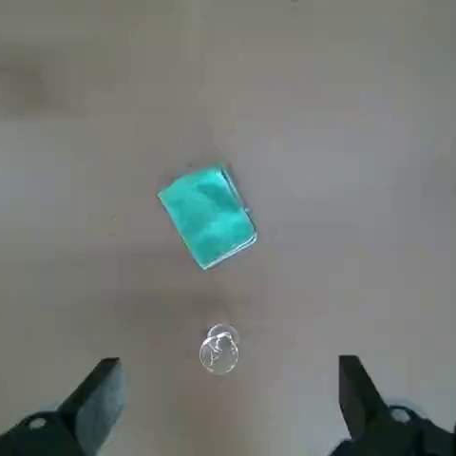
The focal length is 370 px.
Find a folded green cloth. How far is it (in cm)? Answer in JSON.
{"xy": [208, 217], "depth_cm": 59.9}
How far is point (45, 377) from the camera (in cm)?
63.6
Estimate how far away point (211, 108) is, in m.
0.60
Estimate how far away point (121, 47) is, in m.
0.59
